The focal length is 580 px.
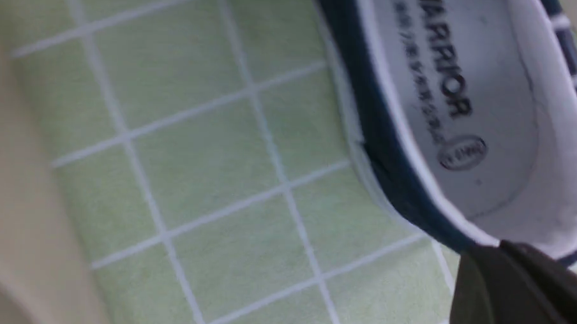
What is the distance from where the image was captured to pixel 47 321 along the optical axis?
167mm

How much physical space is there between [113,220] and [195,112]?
0.049m

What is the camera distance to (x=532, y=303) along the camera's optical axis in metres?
0.097

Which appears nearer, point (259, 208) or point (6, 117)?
point (6, 117)

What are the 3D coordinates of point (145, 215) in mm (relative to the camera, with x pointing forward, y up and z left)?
(211, -20, 53)

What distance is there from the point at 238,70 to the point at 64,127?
0.065 m

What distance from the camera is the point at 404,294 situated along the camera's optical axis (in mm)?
235

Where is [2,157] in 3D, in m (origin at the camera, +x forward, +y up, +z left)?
(0.173, 0.001, 0.086)

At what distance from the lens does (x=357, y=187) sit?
8.89 inches

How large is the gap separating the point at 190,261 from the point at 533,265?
0.454 feet

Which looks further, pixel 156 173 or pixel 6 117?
pixel 156 173

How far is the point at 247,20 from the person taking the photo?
21.0cm

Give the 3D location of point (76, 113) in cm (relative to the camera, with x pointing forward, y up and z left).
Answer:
(20.2, 1.7, 7.5)

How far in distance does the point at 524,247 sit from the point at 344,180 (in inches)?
4.46

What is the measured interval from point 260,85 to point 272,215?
0.164 feet

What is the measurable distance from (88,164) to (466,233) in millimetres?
131

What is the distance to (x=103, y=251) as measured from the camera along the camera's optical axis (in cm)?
20.9

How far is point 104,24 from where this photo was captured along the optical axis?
0.658ft

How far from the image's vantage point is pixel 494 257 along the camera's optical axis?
110 mm

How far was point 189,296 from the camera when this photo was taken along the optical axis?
0.715ft
